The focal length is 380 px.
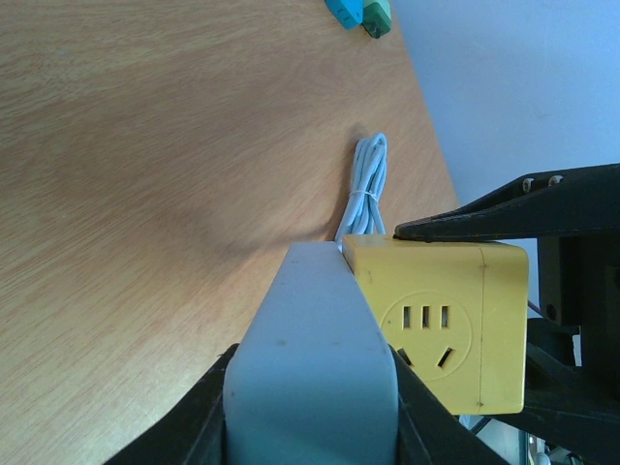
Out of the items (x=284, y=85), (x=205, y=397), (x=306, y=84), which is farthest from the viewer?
(x=306, y=84)

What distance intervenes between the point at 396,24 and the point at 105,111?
0.514 meters

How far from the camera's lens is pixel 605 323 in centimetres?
14.2

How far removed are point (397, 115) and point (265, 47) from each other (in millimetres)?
256

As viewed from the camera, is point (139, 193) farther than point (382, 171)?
No

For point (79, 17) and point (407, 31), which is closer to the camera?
point (79, 17)

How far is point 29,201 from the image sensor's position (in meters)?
0.165

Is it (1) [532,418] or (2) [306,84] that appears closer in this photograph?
(1) [532,418]

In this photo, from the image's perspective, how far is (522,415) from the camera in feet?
0.452

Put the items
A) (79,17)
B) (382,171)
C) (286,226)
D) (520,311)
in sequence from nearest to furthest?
(520,311) → (79,17) → (286,226) → (382,171)

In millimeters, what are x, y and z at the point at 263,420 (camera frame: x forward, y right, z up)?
(64, -7, -32)

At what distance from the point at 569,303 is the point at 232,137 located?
21.8 cm

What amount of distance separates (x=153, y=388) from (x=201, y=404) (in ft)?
0.502

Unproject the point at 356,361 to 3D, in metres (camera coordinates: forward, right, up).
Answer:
(0.067, 0.009, -0.023)

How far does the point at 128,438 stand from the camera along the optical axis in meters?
0.180

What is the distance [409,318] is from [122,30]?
0.217 m

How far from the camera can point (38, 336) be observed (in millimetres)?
160

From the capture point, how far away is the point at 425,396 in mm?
68

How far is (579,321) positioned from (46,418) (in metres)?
0.226

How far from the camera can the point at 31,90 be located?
173mm

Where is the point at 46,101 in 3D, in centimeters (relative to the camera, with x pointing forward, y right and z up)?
(17.7, -12.3, 6.0)

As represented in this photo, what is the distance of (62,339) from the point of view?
0.166 metres

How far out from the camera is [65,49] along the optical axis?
18.7 cm
